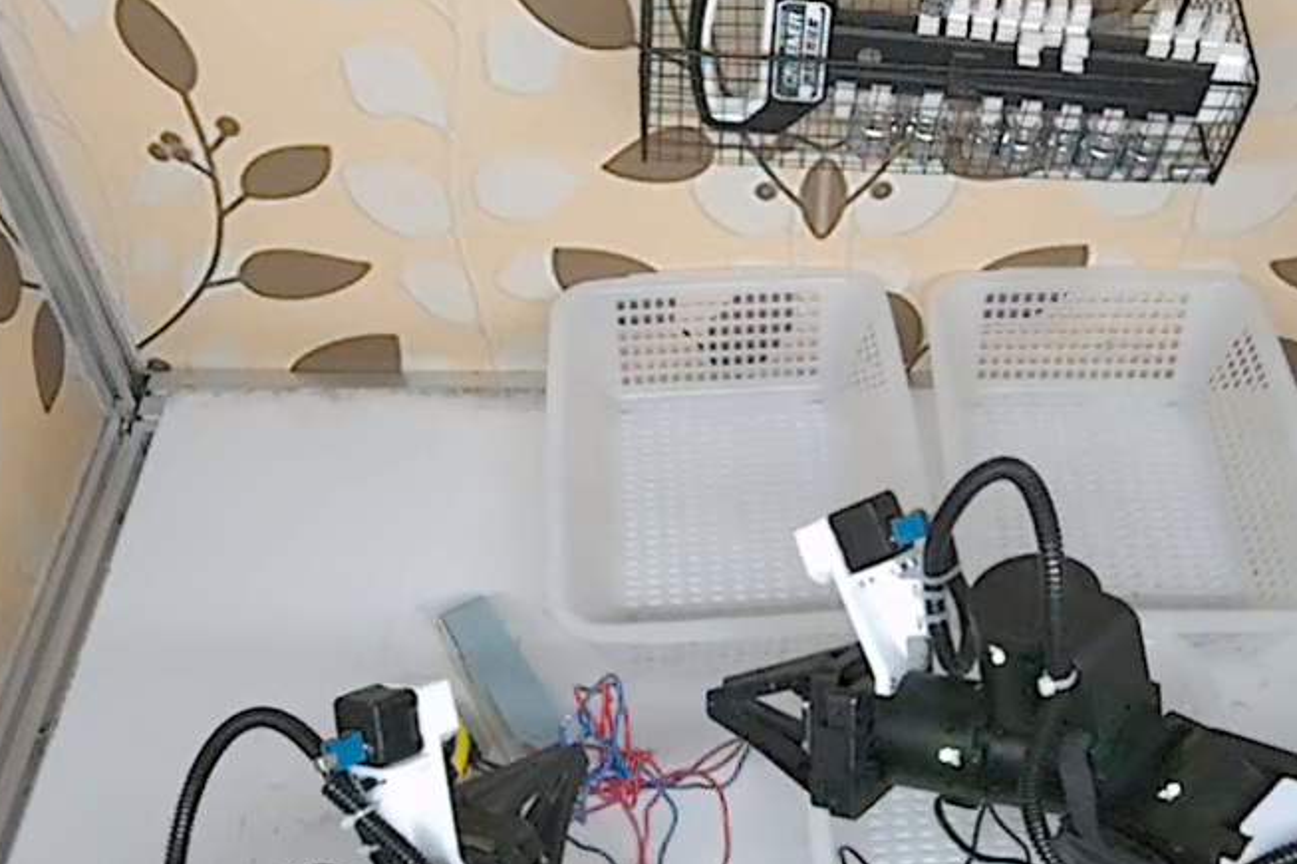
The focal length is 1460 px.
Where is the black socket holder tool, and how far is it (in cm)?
(773, 52), 85.8 cm
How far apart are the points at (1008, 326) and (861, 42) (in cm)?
37.8
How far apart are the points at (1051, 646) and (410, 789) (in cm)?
29.3
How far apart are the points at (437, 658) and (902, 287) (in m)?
0.470
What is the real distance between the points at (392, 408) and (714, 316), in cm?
28.4
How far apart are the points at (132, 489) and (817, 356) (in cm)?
56.0
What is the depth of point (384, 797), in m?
0.659
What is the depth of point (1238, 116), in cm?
85.7
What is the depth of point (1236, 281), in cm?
116.5
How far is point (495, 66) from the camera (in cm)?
103.8
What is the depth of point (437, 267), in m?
1.169
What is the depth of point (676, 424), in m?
1.196
